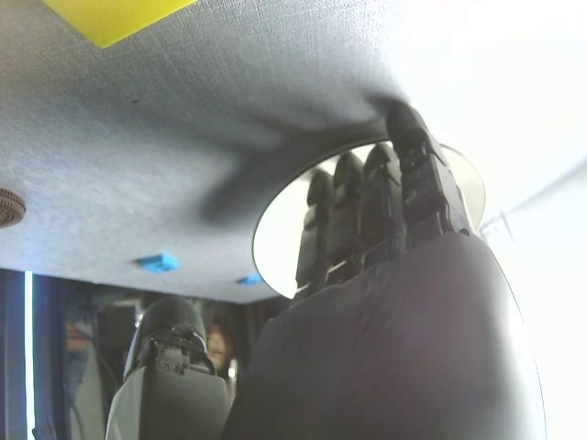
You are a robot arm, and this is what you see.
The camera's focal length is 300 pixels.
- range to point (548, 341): 57.2 cm
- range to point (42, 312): 47.8 cm
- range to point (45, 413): 45.5 cm
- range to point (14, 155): 12.9 cm
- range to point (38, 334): 46.3 cm
